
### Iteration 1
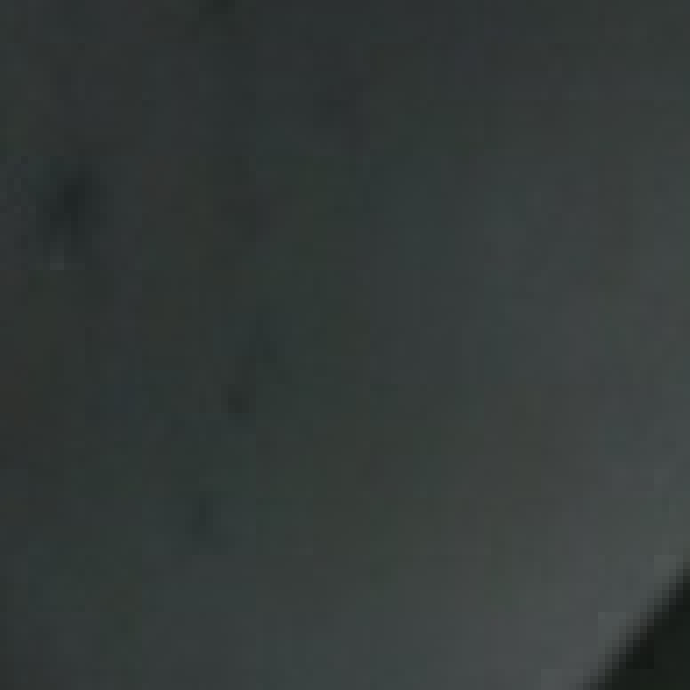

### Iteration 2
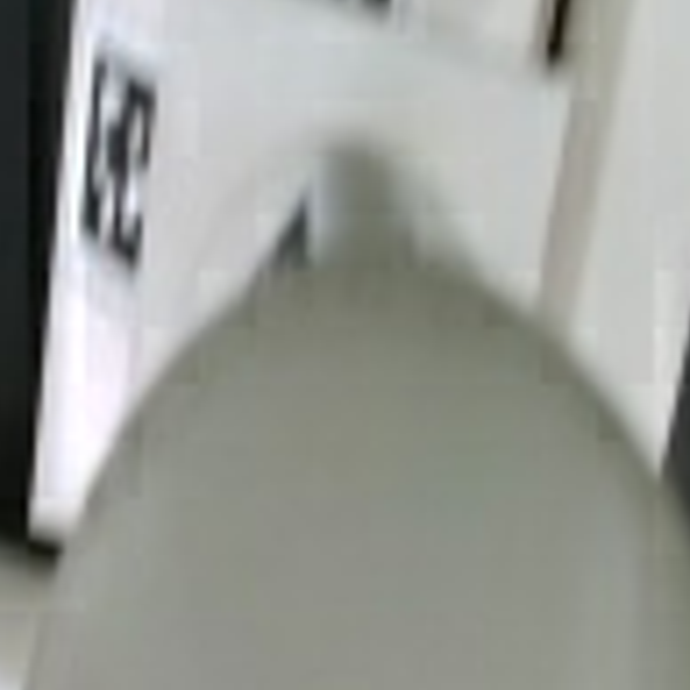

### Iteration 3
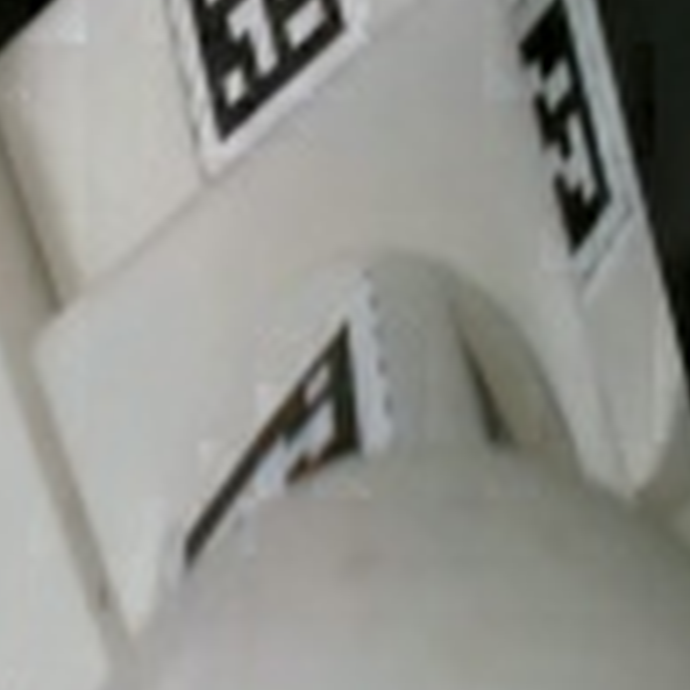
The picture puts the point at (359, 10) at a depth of 15.6 centimetres.
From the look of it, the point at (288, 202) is 11.9 centimetres from the camera.
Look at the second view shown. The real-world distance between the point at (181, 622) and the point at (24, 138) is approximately 13.9 centimetres.
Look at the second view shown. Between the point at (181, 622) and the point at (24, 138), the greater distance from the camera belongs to the point at (24, 138).
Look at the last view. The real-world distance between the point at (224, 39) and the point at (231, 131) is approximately 0.8 centimetres.
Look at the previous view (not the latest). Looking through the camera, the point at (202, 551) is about 8.2 centimetres away.
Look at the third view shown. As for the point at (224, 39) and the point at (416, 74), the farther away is the point at (224, 39).
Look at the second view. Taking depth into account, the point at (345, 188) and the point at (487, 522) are 5.8 centimetres apart.
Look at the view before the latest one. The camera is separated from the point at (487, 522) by 8.3 centimetres.
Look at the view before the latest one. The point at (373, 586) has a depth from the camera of 8.2 centimetres.
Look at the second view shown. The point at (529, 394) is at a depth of 8.6 centimetres.
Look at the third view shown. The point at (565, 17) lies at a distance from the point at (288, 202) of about 6.4 centimetres.
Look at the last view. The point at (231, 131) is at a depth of 15.7 centimetres.
